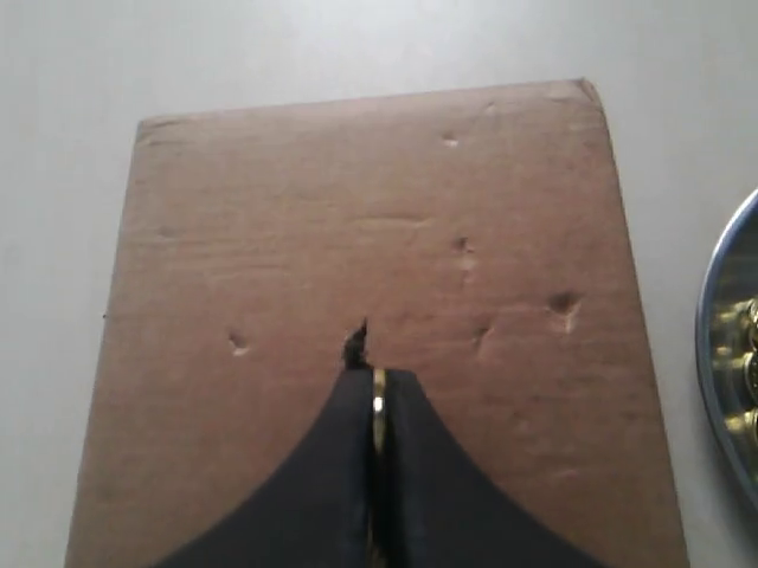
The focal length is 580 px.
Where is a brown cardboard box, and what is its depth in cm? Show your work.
Pixel: (357, 213)
Endpoints: (107, 324), (643, 324)
Size in the image = 643 - 107 = 536 px
Real size ≈ 13.0 cm
Distance = focal length * real size / size in the image = 580 * 13.0 / 536 = 14.1 cm
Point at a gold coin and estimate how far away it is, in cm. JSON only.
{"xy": [377, 401], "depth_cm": 10.1}
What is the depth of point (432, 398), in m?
0.131
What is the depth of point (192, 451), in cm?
13.6
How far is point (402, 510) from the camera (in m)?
0.072
